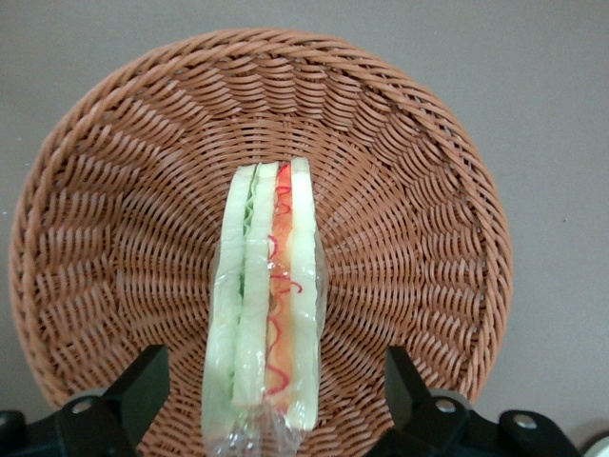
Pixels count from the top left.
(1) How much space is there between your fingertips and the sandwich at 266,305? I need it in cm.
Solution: 2.1
